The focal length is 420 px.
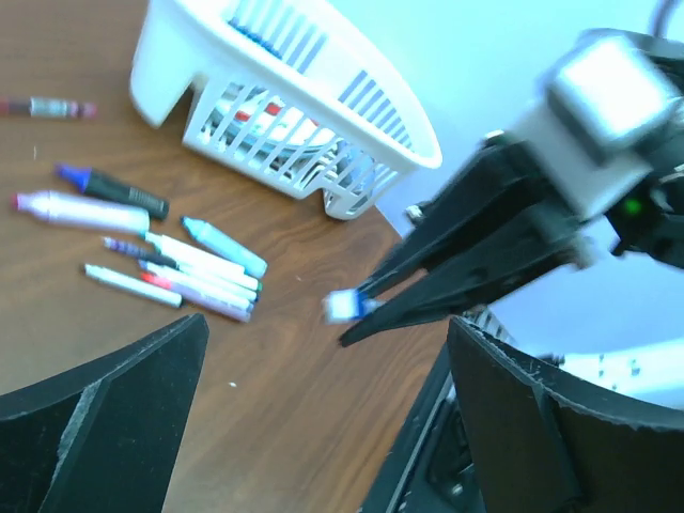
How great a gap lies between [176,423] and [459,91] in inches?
26.34

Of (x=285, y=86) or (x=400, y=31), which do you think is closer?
(x=285, y=86)

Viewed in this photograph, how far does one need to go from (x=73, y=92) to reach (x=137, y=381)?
1.503 feet

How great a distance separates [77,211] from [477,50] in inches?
22.97

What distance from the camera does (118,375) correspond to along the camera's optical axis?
3.60 inches

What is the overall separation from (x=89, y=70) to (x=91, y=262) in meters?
0.261

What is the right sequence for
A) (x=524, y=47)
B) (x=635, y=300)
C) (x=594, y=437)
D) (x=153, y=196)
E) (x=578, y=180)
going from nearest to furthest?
(x=594, y=437)
(x=578, y=180)
(x=153, y=196)
(x=524, y=47)
(x=635, y=300)

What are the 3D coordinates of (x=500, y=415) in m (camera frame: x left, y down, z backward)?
(-0.037, 0.037, -0.100)

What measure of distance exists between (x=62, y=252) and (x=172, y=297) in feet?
0.300

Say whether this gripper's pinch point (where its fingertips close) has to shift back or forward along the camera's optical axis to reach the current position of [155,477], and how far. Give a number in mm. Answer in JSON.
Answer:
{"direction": "back", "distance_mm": 39}

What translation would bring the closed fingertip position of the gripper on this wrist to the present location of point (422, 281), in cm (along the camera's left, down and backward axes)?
(-4.6, -1.3, -6.6)

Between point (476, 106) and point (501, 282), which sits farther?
point (476, 106)

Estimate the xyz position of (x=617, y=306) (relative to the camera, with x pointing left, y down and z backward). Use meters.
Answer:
(-0.433, 0.075, -0.665)

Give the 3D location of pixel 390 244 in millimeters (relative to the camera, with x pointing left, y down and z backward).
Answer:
(-69, -26, -693)

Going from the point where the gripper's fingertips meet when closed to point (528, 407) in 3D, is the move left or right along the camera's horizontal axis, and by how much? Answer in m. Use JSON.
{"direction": "right", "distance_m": 0.045}

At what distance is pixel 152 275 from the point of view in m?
0.368

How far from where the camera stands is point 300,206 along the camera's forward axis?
584 mm

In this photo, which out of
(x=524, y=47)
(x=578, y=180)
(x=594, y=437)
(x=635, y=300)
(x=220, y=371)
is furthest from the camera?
(x=635, y=300)

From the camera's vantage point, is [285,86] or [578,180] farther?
[285,86]

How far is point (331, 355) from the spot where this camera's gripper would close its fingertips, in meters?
0.325

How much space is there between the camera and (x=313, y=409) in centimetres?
40.6

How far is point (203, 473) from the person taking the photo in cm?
30.8

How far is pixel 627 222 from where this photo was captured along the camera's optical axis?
263 mm

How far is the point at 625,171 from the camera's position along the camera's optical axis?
176mm

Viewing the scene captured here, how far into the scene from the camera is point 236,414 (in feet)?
1.156

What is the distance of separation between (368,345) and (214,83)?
0.339m

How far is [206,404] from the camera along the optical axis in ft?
1.115
